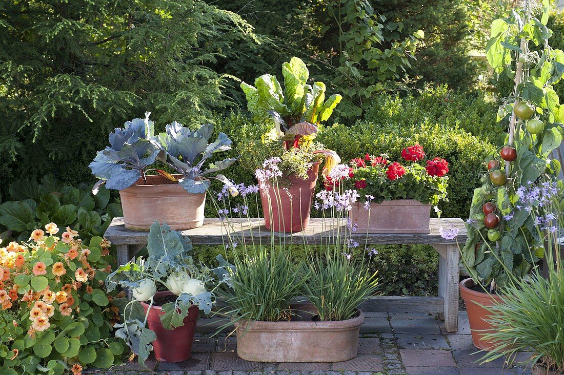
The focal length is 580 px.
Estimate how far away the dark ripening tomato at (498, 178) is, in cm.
315.0
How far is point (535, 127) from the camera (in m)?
2.989
